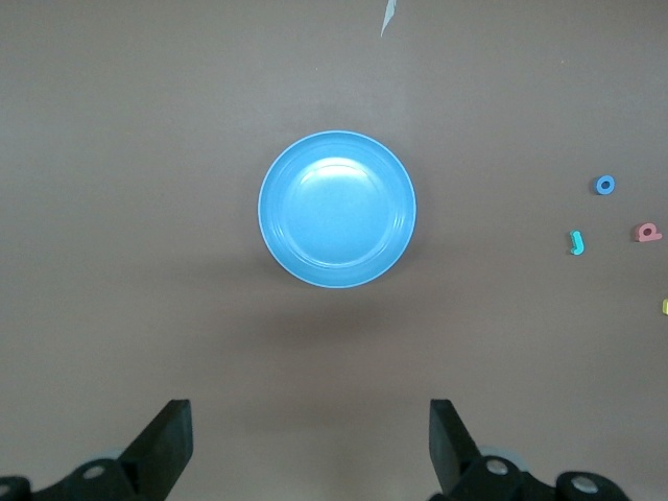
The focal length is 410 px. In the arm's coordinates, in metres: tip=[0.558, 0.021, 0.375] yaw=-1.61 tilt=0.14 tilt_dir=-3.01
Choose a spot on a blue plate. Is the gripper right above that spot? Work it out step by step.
Blue plate: at (336, 209)
Where the gripper would land: (322, 239)
Error right in the image ≈ 0.019 m
Error up in the image ≈ 0.039 m
Image right, in the arm's axes = (cos(yaw), sin(yaw)) = (cos(-1.61), sin(-1.61)) = (-0.039, -0.999)
Image up, in the arm's axes = (-sin(yaw), cos(yaw)) = (0.999, -0.039)
Move = error right · image right + error up · image up = 0.019 · (-0.039, -0.999) + 0.039 · (0.999, -0.039) = (0.038, -0.021) m
New position = tip + move = (0.558, 0.021) + (0.038, -0.021) = (0.596, 0.000) m
Distance to move = √(0.038² + (-0.021)²) = 0.043 m
Lined up (within 0.02 m)? 0.043 ≥ 0.02, so no
